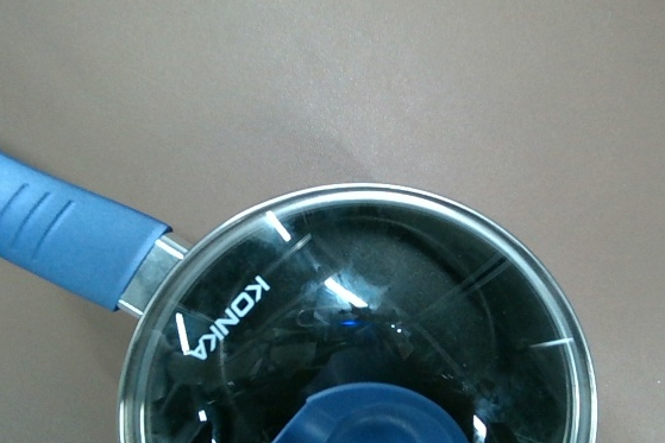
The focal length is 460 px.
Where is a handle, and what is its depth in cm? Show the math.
Pixel: (79, 239)
Edge pixels: (42, 277), (83, 188)
Size in pixels = sqrt((83 - 42)^2 + (277 - 188)^2) = 98 px
Actual size ≈ 3.5 cm
Depth = focal length * actual size / size in pixels = 460 * 3.5 / 98 = 16.4 cm
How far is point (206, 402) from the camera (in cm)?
15.9
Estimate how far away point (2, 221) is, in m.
0.152
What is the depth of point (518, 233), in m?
0.251
